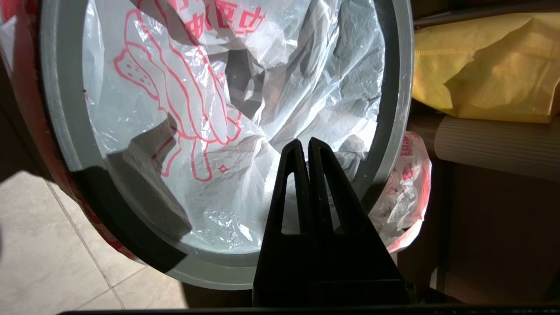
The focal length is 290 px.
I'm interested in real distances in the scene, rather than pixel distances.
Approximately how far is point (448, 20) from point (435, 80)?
0.145 m

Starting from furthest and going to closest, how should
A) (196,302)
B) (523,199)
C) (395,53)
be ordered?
(523,199), (196,302), (395,53)

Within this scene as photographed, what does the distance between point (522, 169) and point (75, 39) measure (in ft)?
2.826

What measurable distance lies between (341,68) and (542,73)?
58.0 cm

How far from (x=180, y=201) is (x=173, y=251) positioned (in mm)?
30

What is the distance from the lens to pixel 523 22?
556mm

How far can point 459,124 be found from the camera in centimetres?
75.7

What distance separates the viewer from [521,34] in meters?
0.565

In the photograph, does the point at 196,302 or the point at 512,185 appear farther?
the point at 512,185

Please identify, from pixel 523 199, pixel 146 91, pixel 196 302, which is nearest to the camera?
pixel 146 91

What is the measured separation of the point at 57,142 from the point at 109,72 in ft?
0.146

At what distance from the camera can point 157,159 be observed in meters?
0.160

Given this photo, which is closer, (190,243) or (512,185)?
(190,243)

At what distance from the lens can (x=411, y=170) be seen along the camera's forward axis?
0.590 m

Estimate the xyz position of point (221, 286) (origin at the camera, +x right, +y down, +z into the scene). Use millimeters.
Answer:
(-33, 73, 167)

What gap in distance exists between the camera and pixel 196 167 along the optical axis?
7.22 inches

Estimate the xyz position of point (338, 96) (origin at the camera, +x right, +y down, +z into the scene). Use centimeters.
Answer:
(5.1, -5.5, 23.9)

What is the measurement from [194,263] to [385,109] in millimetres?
188

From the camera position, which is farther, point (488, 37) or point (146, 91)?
point (488, 37)

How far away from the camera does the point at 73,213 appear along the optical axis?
372 millimetres

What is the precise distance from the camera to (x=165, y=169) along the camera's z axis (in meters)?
0.164

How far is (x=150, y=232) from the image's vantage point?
0.142 m

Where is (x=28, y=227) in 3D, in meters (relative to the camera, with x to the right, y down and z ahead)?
(-0.299, 0.078, 0.340)
